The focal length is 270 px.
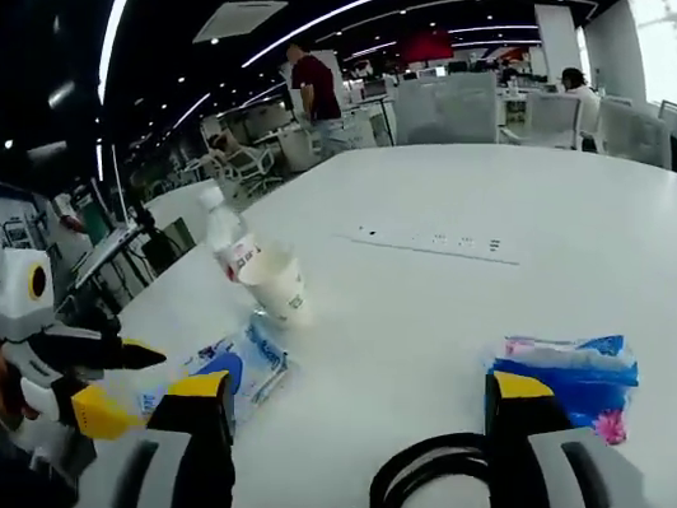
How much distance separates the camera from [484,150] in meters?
0.693

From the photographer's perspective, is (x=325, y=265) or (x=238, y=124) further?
(x=238, y=124)

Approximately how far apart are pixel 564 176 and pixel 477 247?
381mm

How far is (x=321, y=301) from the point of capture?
0.356m

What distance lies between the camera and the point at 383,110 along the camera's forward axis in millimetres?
3619

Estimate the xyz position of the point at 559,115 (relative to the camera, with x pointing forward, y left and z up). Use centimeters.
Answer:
(117.4, -146.8, 95.7)

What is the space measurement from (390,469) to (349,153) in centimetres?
109.1

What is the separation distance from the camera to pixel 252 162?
3843 millimetres

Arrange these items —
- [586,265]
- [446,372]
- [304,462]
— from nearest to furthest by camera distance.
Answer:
[304,462]
[446,372]
[586,265]

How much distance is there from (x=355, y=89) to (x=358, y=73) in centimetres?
29.9

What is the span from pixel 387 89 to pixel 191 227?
335.7cm

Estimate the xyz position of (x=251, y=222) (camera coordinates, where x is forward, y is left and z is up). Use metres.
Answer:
(0.710, 0.239, 0.087)

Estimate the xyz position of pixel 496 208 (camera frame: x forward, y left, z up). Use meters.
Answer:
(0.416, -0.280, 0.083)

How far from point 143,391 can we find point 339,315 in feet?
1.084

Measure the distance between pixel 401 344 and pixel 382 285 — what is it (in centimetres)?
9.9

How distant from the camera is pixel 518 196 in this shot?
16.79 inches

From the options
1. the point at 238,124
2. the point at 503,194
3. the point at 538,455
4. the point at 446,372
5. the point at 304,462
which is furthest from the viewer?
the point at 238,124

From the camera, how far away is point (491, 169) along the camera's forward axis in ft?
1.838

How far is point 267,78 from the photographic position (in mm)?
4976

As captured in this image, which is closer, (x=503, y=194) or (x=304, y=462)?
(x=304, y=462)

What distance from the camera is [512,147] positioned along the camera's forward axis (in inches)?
26.75

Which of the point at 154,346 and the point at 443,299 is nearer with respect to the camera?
the point at 443,299

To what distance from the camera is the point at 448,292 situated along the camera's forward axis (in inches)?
11.75
